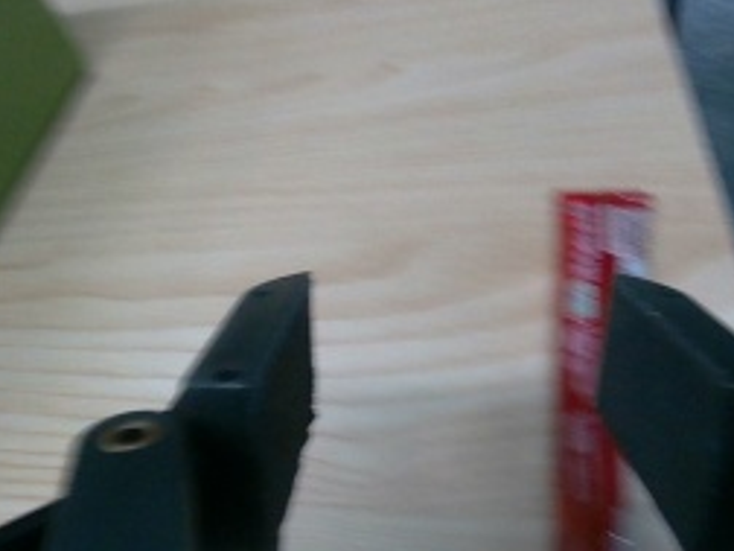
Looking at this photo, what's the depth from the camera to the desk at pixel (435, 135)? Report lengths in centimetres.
22.9
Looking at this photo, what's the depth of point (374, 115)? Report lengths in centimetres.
24.4
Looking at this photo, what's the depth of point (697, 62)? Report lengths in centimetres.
127.5
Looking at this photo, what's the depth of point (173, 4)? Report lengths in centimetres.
33.9
